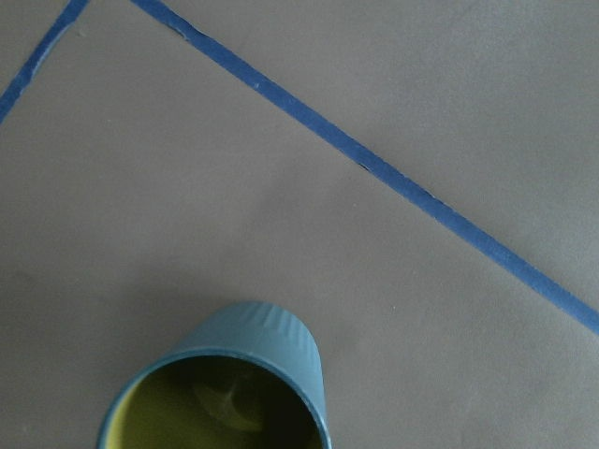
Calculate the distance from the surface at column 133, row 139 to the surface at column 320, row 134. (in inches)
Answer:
approx. 4.2 inches
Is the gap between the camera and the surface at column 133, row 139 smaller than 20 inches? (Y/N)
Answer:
Y
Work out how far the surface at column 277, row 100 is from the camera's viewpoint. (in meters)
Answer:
approx. 0.245 meters
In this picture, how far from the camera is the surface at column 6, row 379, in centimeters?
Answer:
approx. 25.3 centimeters
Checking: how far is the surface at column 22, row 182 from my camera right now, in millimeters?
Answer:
approx. 251 millimeters
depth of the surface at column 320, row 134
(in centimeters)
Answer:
approx. 24.5 centimeters
